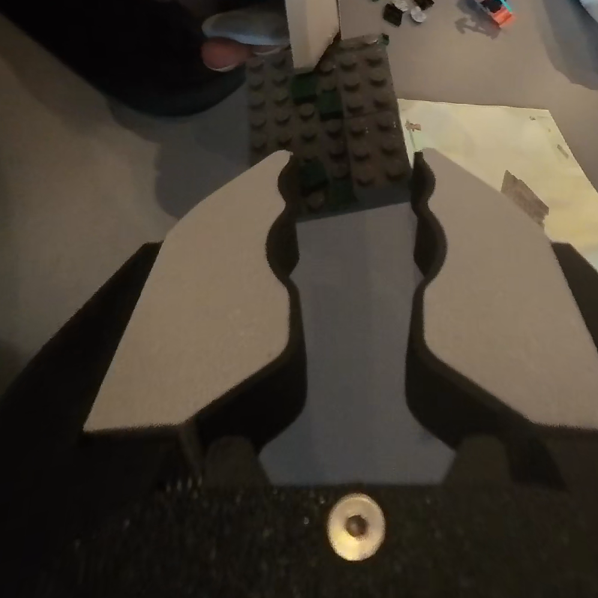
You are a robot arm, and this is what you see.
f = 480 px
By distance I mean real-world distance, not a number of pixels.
**Next, the distance between the point at <67, 182> and the point at <245, 491>. Round it.**
0.24 m

**Which is the far one, the point at <337, 478> or the point at <369, 124>?**
the point at <337, 478>

**How much distance lies between the point at <353, 164> and the point at <388, 459>, point to point? Round it.**
0.20 m

**Is the separation between the point at <353, 164> and the camera under 0.2 m? Return a boolean.**
true

**What's the distance between the point at <213, 352> and the point at <369, 124>? Round it.**
0.09 m

**What's the z-distance of the point at <245, 491> from the camera? Round it.**
0.06 m

**Distance of the point at <67, 182> from the lens? Round it.**
0.25 m

